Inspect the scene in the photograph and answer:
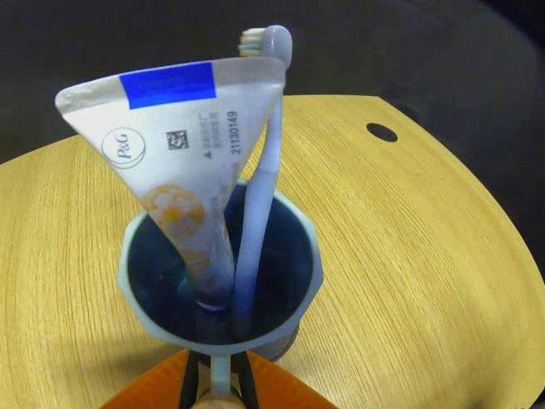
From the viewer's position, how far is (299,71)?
0.35 meters

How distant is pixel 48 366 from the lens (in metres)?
0.11

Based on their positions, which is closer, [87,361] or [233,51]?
[87,361]

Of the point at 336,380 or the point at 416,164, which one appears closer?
the point at 336,380

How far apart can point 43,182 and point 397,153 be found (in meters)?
0.47

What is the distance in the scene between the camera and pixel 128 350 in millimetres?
138

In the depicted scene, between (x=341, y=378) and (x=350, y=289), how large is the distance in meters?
0.08

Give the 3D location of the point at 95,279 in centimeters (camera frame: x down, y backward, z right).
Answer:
(6.5, -16.9, -13.8)

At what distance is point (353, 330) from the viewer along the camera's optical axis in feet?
0.57

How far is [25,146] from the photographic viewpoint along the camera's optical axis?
24.8 centimetres

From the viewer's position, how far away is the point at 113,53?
0.715ft

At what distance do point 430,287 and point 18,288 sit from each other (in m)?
0.38

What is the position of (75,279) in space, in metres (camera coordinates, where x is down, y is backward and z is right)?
(0.065, -0.164, -0.157)

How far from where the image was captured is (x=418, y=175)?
1.078 feet

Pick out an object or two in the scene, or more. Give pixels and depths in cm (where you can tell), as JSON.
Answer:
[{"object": "pale toothbrush", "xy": [263, 176]}, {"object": "dark round coaster", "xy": [285, 341]}, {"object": "wooden table", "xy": [12, 268], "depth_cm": 15.2}, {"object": "pale blue cup", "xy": [288, 277]}, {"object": "white toothpaste tube", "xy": [179, 143]}]

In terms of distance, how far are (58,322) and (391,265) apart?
287 mm

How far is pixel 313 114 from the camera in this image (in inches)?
14.76
